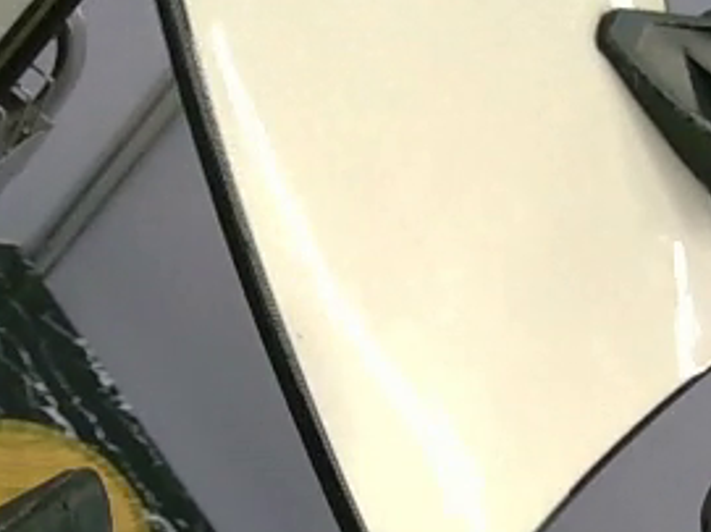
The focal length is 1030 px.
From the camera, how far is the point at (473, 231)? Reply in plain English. The camera sees the point at (473, 231) at a depth of 24.2 cm.
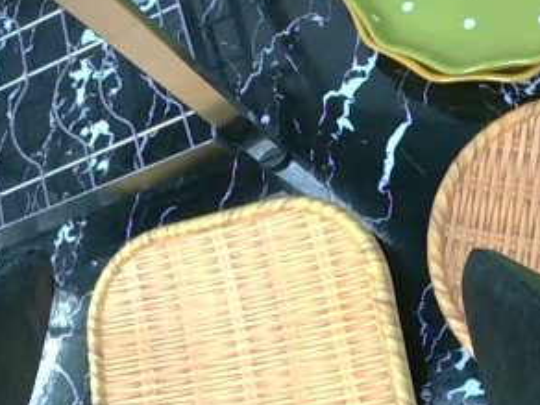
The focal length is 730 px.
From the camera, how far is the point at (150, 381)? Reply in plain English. The camera sees the point at (150, 381) at a depth of 46.1 cm.
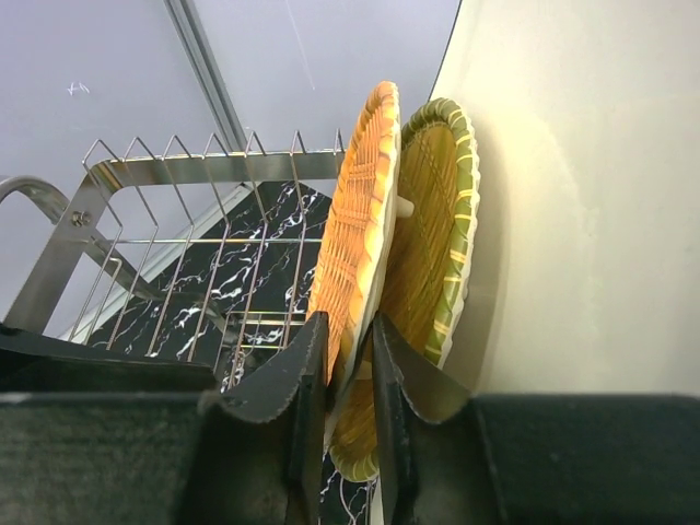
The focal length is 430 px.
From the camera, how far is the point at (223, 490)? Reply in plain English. The camera sees the point at (223, 490) at a depth of 4.3 cm.
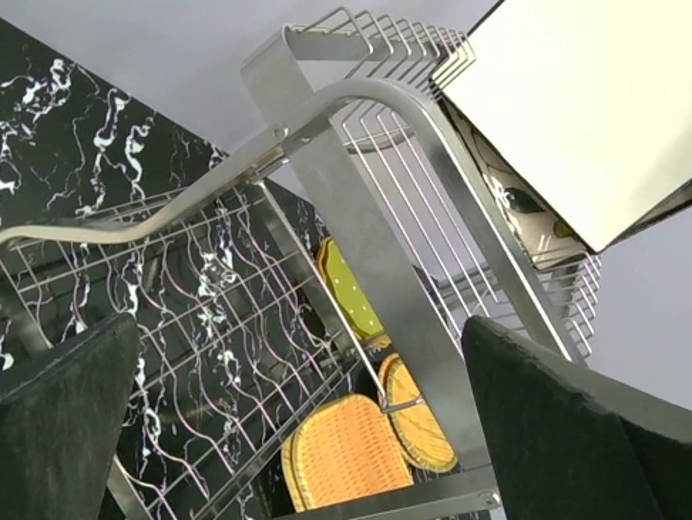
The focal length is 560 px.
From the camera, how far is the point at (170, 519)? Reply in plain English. The camera sees the point at (170, 519) at a depth of 50.7 cm.
